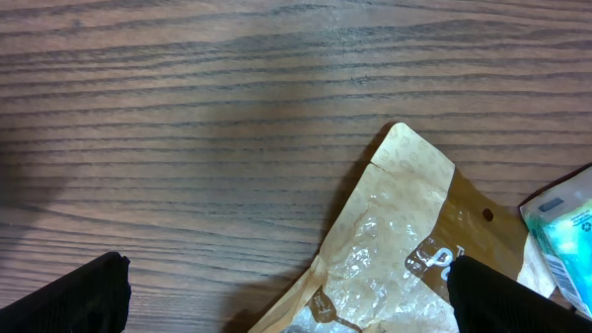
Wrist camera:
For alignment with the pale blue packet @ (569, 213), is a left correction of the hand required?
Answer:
no
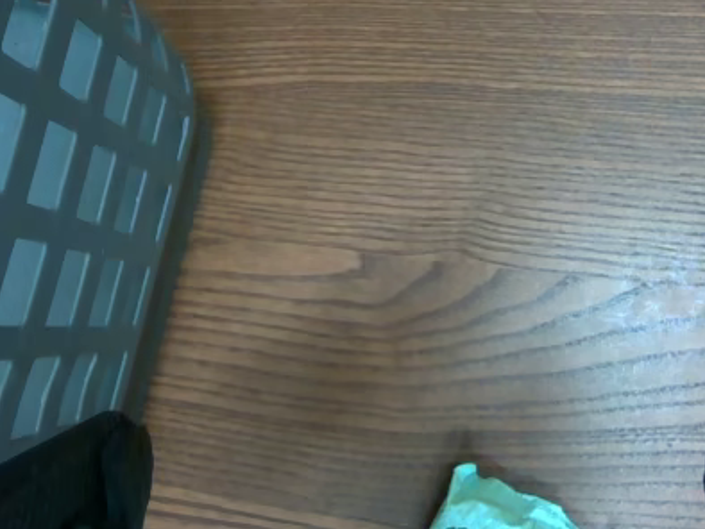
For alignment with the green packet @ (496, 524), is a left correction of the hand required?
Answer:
no
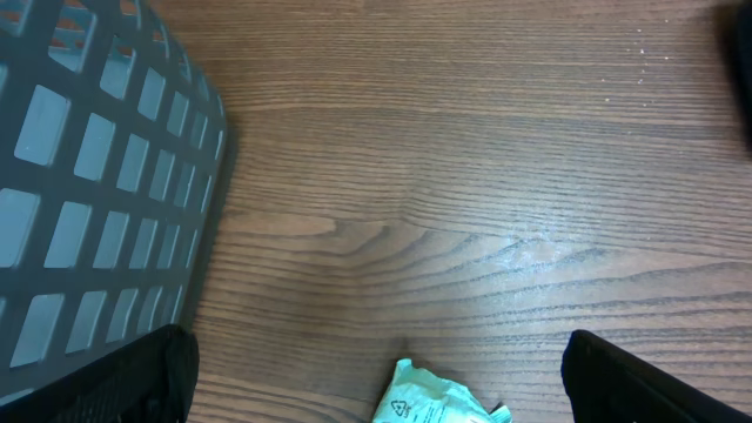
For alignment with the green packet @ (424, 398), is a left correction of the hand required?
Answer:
no
